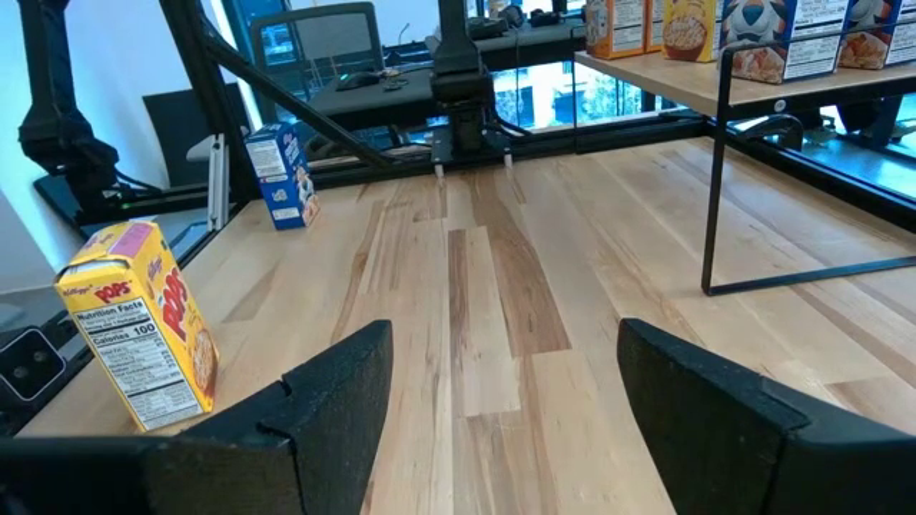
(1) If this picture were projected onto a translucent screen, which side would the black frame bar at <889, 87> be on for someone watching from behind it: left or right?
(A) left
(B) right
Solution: A
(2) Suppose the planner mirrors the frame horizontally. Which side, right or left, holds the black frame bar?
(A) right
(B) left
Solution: B
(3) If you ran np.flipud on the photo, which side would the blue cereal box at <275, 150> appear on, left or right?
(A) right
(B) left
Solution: B
